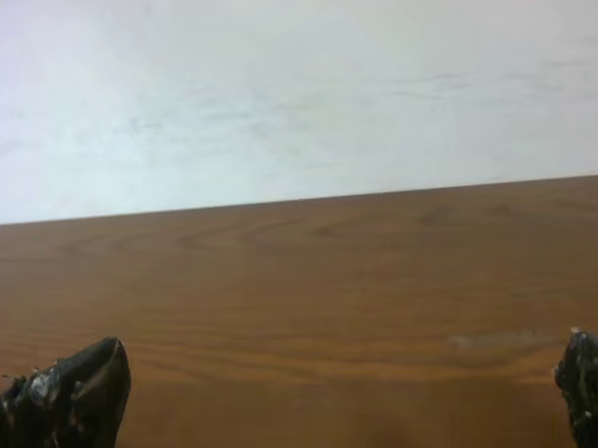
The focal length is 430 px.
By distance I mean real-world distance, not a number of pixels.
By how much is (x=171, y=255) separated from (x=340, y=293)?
254 millimetres

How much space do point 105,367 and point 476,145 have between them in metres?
0.571

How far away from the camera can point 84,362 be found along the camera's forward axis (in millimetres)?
86

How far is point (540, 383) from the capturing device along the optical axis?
0.293 metres

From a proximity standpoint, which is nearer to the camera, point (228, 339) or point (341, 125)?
point (228, 339)

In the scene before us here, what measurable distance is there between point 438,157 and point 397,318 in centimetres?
29.0

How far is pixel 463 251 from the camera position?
0.450m

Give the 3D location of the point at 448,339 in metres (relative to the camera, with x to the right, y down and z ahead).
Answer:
(0.125, 0.097, 0.348)

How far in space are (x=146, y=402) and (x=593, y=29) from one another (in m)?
0.609

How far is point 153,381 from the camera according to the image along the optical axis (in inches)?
15.00

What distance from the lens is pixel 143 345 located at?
1.401 feet

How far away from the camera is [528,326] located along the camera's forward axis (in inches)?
13.40

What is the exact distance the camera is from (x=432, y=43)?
51.9 centimetres

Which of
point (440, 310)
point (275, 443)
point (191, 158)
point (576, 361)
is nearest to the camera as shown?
point (576, 361)

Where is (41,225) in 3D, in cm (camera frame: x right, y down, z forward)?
(-43.1, 0.3, 76.2)

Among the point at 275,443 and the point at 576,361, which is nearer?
the point at 576,361

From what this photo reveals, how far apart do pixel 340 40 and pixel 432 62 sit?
121mm

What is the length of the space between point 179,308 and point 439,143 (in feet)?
1.286

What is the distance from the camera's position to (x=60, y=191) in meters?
0.764

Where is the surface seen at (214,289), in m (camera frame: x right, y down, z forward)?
(-0.092, 0.072, 0.485)

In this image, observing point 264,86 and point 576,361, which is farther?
point 264,86

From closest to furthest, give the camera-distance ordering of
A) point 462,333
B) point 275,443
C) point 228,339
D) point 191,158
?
point 275,443 < point 462,333 < point 228,339 < point 191,158

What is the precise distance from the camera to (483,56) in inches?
20.16
